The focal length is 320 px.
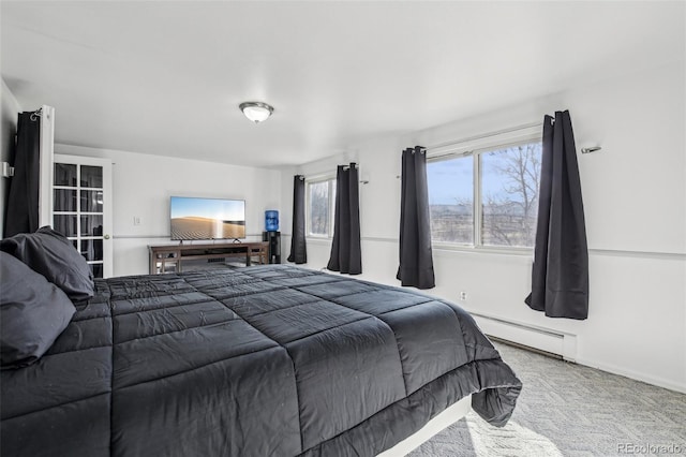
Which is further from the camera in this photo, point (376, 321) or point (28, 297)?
point (376, 321)

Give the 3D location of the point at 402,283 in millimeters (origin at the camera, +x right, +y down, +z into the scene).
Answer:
(691, 641, 3729)

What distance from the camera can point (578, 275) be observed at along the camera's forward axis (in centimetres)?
253

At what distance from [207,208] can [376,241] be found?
9.86 feet

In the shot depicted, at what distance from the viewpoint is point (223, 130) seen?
3809mm

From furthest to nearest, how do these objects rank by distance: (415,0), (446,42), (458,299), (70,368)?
(458,299) > (446,42) > (415,0) > (70,368)

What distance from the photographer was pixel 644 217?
2.33 meters

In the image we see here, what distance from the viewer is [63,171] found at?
4113 mm

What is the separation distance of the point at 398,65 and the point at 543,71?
1.07 m

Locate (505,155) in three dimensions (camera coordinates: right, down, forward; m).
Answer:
(1.63, -0.74, 3.21)

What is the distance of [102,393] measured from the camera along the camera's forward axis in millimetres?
870

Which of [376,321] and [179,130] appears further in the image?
[179,130]

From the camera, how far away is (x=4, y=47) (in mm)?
2023

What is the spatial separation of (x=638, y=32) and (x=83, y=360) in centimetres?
309

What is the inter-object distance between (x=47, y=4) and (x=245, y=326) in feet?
6.32

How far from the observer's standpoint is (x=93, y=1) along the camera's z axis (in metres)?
1.61

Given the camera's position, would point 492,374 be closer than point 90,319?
No

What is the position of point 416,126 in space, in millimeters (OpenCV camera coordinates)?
(828, -1154, 3617)

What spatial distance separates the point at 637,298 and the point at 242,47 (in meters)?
3.28

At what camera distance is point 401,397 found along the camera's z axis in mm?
1396

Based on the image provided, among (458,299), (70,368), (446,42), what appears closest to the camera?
(70,368)

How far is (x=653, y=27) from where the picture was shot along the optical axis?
182cm

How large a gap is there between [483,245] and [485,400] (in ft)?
6.24
